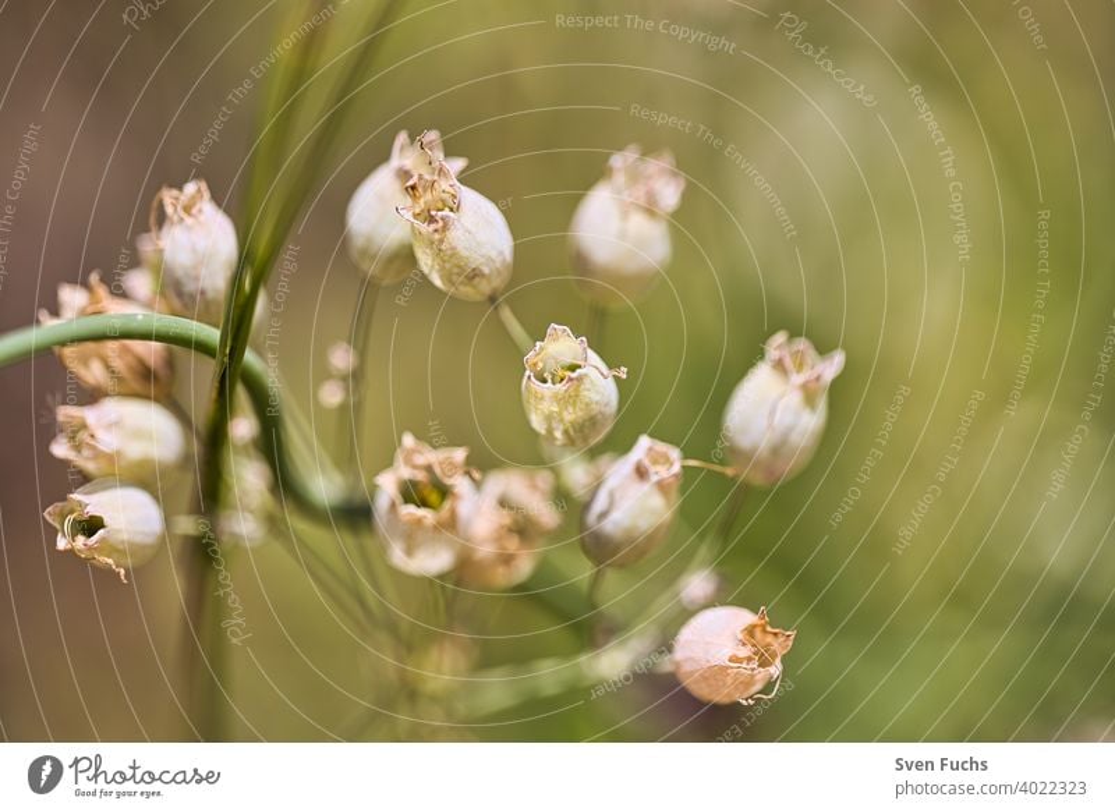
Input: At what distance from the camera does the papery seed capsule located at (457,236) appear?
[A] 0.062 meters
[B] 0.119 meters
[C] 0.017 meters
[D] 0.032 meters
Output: B
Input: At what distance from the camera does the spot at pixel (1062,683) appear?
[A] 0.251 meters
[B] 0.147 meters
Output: B
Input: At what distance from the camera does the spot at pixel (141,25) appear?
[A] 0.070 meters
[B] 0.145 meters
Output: B
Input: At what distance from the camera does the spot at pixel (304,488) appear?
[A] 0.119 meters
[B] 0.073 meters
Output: A
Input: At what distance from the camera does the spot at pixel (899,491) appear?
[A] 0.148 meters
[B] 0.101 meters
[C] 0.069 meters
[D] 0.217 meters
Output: A
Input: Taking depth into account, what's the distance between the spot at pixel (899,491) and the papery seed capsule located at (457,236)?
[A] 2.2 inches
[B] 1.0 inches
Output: A
